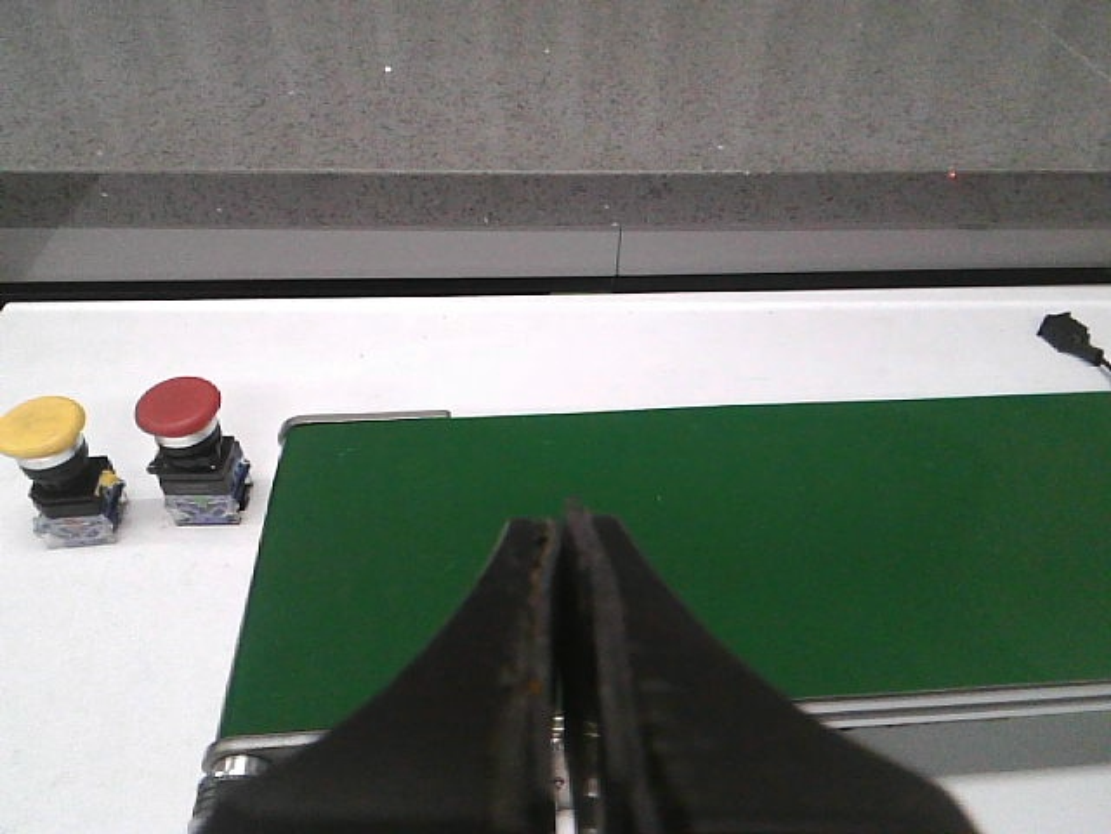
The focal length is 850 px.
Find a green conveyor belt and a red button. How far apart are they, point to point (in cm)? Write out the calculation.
Green conveyor belt: pixel (912, 546), depth: about 35.7 cm
Red button: pixel (179, 407), depth: about 40.5 cm
Difference across the image: about 33.1 cm
Depth difference = 40.5 - 35.7 = 4.8 cm
Straight-line distance = sqrt(difference across the image^2 + depth difference^2) = sqrt(33.1^2 + 4.8^2) = 33.4 cm
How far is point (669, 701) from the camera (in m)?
0.070
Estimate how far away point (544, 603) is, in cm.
9.1
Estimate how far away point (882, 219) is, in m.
0.563
